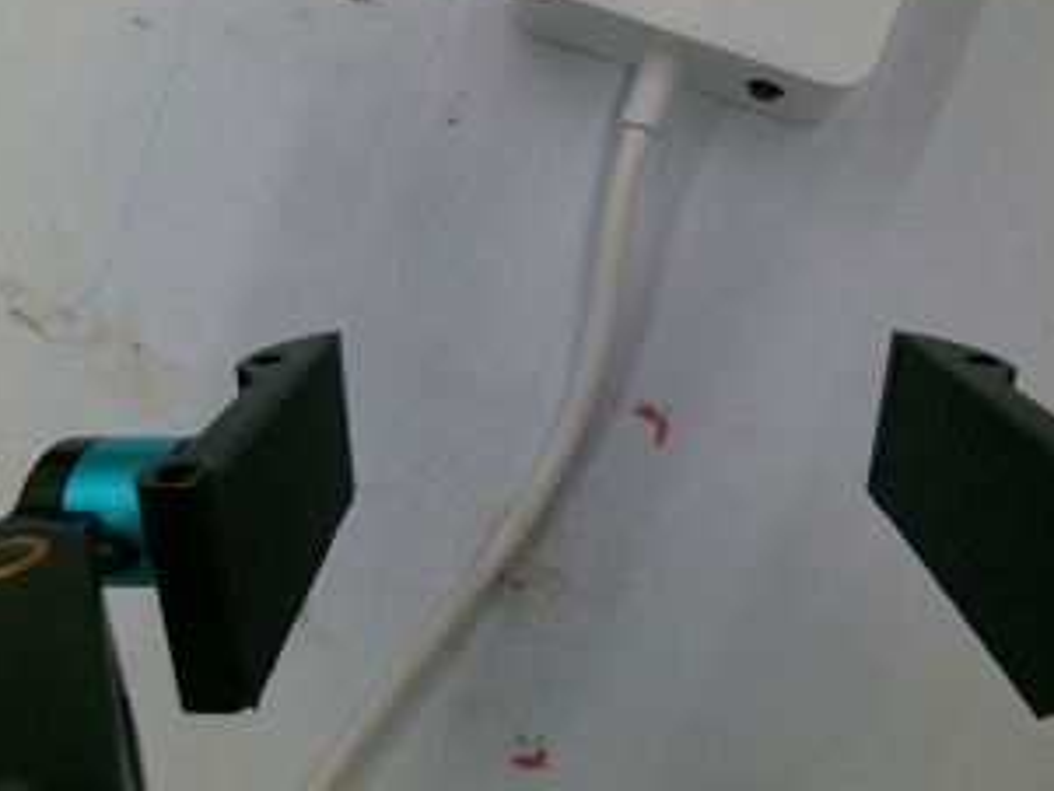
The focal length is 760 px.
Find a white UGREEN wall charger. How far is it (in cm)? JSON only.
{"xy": [775, 19], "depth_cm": 15.9}
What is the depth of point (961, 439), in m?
0.091
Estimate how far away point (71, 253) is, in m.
0.205
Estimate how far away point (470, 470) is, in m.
0.200
